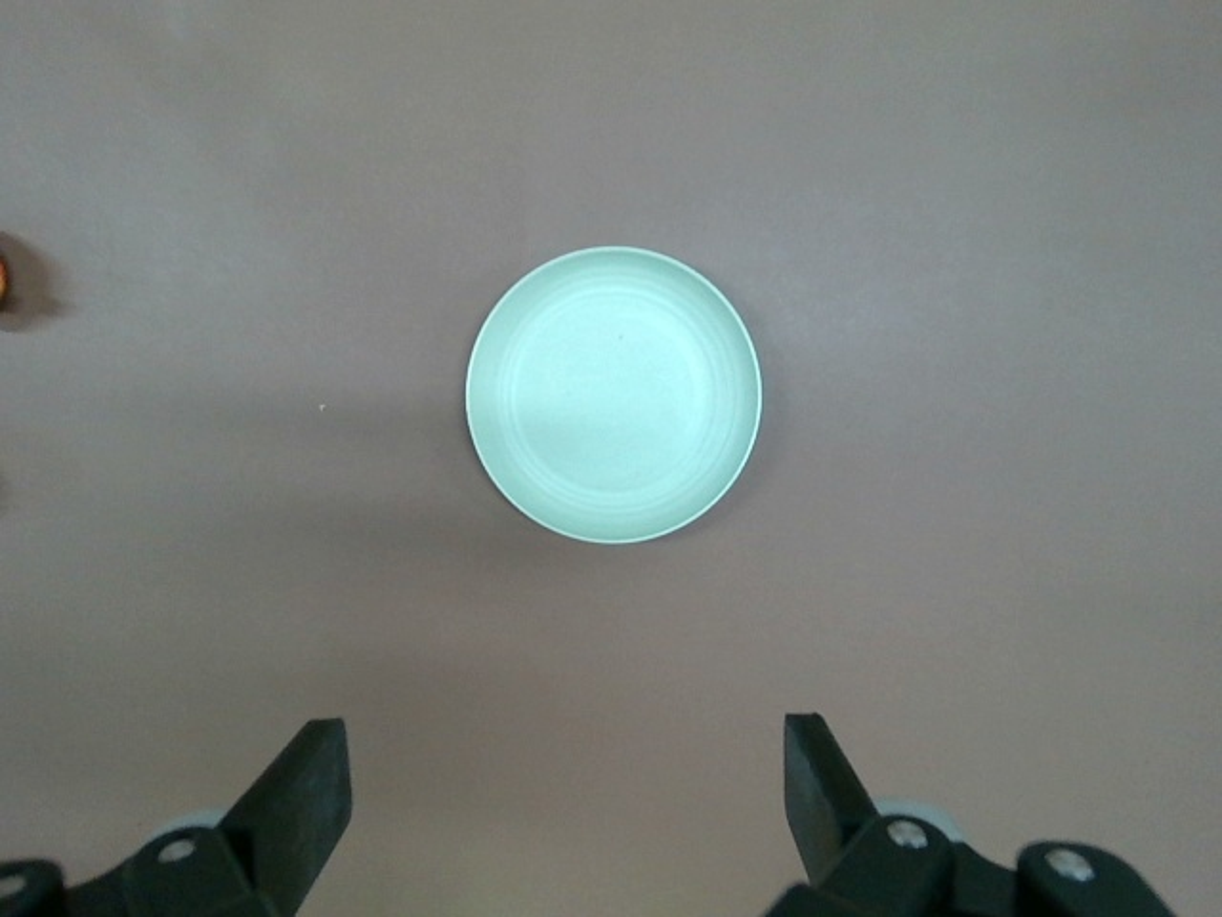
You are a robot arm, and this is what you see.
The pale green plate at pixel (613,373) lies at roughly 57.9 cm from the camera.
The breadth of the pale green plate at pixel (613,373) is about 22.6 cm.
